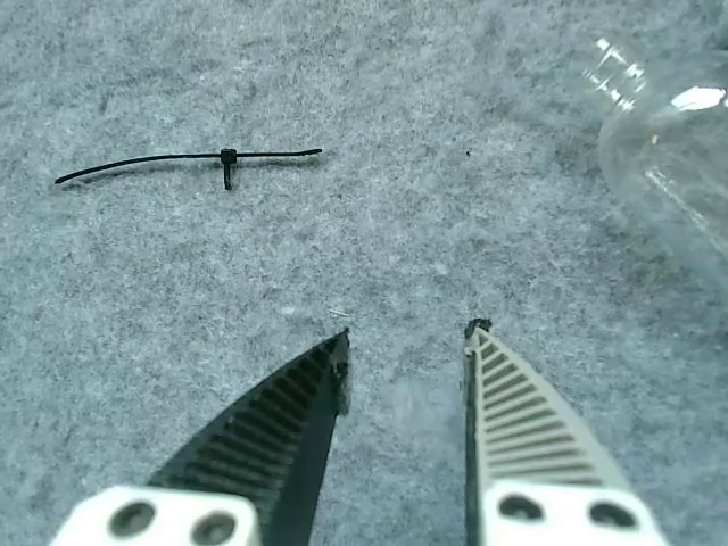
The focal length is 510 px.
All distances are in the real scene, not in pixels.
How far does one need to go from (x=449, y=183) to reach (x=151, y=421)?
0.444ft

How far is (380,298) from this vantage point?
0.167m

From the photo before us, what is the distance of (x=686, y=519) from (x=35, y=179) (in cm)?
25.3

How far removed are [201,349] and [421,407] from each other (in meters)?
0.080

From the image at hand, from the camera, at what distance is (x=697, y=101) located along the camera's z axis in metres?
0.145

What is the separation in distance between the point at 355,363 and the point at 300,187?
2.45 inches

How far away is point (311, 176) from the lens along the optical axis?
0.573 feet

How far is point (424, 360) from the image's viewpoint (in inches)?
6.38

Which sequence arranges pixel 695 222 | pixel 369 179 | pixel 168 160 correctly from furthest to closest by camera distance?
pixel 168 160, pixel 369 179, pixel 695 222

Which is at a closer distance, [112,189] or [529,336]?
[529,336]

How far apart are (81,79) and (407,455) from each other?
187 millimetres

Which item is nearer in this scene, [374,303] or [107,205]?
[374,303]

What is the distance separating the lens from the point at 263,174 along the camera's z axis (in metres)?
0.180

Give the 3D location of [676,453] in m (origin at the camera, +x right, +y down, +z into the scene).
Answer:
(0.087, 0.050, 0.143)

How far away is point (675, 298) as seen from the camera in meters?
0.144

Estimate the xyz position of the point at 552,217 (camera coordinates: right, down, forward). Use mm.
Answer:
(56, -16, 154)

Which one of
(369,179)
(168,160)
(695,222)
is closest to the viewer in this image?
(695,222)

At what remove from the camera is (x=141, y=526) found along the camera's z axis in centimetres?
7.4

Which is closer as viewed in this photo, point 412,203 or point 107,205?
point 412,203

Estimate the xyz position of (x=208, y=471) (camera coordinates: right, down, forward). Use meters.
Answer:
(-0.026, 0.034, 0.087)

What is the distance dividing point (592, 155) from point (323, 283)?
0.091 metres

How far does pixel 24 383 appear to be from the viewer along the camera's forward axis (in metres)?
0.204

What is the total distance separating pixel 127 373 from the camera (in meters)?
0.191
